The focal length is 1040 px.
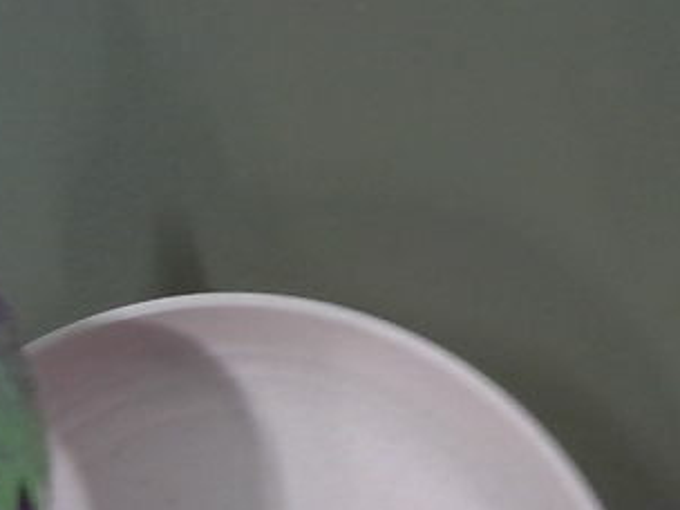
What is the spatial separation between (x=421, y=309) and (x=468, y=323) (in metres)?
0.012

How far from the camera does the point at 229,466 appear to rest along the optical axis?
10.01 inches

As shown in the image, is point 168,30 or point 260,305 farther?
point 168,30

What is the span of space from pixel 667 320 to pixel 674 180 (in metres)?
0.034

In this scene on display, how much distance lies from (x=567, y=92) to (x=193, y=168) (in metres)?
0.094

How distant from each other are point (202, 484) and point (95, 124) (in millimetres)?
94

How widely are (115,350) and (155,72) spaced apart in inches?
2.80

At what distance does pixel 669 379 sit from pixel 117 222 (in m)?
0.141

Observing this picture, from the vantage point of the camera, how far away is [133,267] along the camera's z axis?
0.266m

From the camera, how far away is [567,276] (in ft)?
0.801

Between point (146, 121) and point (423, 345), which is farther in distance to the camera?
point (146, 121)

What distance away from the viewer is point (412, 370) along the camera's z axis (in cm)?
23.5

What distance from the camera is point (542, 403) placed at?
0.244m

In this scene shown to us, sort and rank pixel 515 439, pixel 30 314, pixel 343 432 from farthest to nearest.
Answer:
1. pixel 30 314
2. pixel 343 432
3. pixel 515 439

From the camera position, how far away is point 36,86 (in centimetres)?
27.2

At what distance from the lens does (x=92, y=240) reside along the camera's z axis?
268 millimetres

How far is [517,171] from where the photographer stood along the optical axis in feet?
0.814

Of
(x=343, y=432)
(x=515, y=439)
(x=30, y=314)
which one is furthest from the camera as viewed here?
(x=30, y=314)

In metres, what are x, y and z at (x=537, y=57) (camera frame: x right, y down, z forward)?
(0.048, -0.048, 0.249)

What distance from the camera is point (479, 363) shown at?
0.247 metres

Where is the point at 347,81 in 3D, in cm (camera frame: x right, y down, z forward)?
(0.2, -4.3, 25.7)

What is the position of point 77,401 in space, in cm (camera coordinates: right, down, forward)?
(-6.2, 3.5, 25.3)
